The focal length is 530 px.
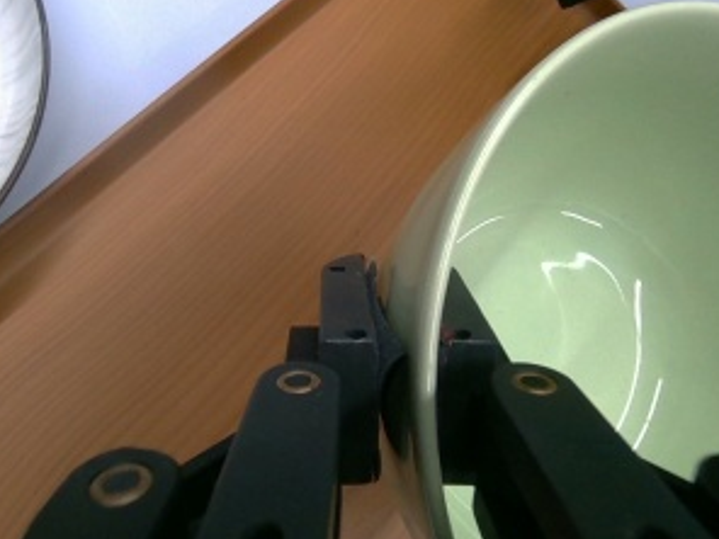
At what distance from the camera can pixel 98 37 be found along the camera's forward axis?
7.32 inches

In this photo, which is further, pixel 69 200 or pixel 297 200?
pixel 297 200

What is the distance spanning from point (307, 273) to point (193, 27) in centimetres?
10.5

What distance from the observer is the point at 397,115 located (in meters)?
0.218

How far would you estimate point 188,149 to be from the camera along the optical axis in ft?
0.616

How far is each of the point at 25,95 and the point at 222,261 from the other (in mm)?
79

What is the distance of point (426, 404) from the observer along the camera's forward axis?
2.75 inches

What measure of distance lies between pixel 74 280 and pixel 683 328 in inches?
6.88

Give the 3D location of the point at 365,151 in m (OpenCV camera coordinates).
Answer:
(0.002, -0.047, 0.209)

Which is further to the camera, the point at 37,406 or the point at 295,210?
the point at 295,210

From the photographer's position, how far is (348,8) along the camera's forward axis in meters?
0.220

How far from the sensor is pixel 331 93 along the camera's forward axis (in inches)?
8.26

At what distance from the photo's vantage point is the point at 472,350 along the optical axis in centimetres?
7.2

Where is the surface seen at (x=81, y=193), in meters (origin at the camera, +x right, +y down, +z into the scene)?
(-0.093, -0.026, 0.170)

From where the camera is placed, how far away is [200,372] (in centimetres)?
17.3

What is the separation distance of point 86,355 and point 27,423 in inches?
1.02

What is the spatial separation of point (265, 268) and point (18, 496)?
10.4cm

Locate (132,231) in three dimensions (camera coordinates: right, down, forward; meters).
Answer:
(-0.078, -0.013, 0.176)

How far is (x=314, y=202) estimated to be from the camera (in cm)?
19.8

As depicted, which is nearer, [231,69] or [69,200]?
[69,200]

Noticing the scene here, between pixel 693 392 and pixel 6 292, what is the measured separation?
0.639 feet
